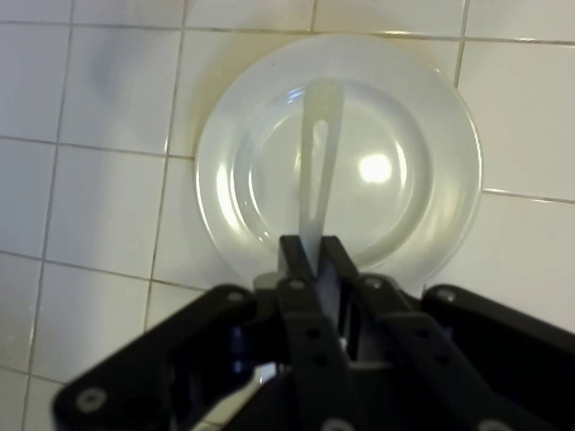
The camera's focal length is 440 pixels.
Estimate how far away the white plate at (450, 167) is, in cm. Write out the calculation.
Actual size ~ 21.6 cm
Opposite edges: (195, 151), (481, 172)
Size in the image = sqrt((481 - 195)**2 + (172 - 151)**2) = 287 px
Distance = focal length * actual size / size in the image = 440 * 21.6 / 287 = 33.1 cm
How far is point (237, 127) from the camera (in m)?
0.36
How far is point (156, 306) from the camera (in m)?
0.39
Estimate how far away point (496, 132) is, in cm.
32.5
